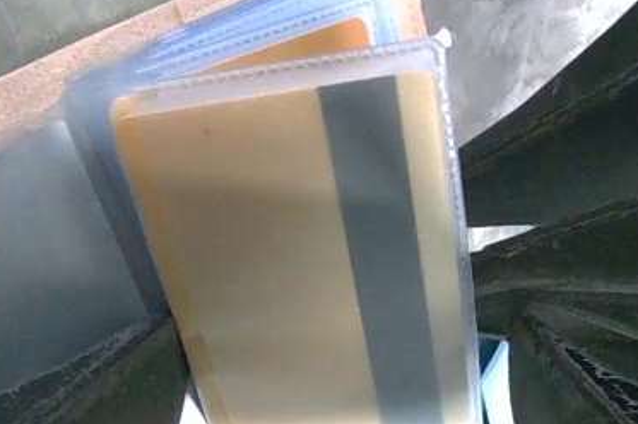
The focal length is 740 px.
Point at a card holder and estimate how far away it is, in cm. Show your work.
Position in the image: (288, 158)
Edges: (167, 297), (465, 248)
Size in pixels = sqrt((465 - 167)^2 + (297 - 248)^2) = 302 px
Physical size ≈ 5.1 cm
Distance = focal length * physical size / size in pixels = 740 * 5.1 / 302 = 12.5 cm
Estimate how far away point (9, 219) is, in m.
0.13
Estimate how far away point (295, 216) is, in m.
0.12
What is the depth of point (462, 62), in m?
0.20
